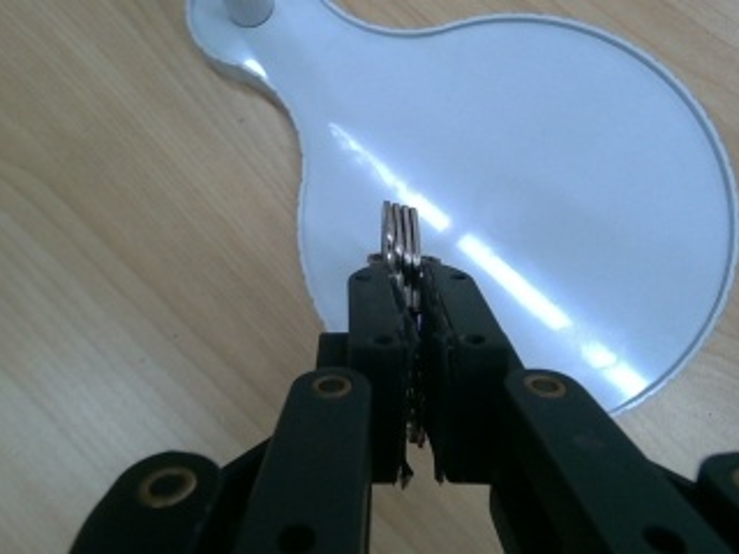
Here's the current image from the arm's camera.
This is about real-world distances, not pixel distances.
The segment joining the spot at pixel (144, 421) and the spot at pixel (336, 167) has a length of 13.7 cm.
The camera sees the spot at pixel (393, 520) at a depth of 20.2 cm.
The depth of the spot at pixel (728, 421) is 19.3 cm.
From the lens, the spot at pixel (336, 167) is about 20.7 cm away.
